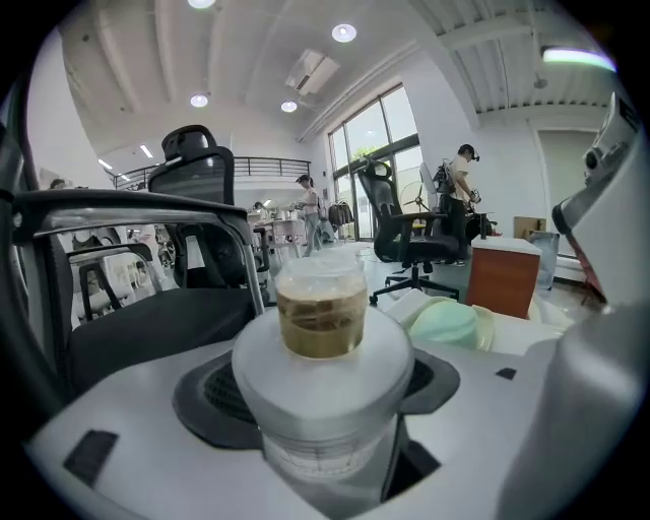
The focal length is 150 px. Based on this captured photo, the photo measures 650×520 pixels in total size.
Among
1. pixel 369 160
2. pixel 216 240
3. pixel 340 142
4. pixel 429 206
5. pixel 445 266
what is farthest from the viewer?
pixel 340 142

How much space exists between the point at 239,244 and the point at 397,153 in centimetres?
458.2

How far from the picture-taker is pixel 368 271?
79.07 inches

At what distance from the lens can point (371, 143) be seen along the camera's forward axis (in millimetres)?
3789

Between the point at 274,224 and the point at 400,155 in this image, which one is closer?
the point at 274,224

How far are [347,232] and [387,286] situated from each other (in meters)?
4.69

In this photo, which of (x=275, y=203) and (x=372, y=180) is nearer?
(x=372, y=180)

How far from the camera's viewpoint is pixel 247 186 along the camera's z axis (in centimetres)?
493.9

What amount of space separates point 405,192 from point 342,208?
85.91 inches

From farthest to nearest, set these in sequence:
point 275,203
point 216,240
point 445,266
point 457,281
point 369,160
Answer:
point 275,203
point 445,266
point 457,281
point 369,160
point 216,240

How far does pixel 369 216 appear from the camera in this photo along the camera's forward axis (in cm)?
469.5

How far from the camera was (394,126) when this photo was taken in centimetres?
304.7

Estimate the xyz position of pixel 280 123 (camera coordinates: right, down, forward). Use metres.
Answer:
(-1.654, -5.519, 4.886)

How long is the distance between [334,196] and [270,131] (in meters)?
3.72

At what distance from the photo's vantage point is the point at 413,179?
3.17 m

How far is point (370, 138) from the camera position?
3765mm

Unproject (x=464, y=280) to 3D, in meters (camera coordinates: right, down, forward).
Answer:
(1.471, 0.218, 1.239)

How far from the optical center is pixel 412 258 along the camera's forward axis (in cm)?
89.1

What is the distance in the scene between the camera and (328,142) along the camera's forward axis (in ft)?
16.54

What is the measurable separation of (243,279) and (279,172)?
237.34 inches

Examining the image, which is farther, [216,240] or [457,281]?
[457,281]

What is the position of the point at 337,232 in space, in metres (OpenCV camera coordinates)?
(0.614, -1.076, 5.874)

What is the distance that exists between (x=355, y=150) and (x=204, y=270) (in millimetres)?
5409
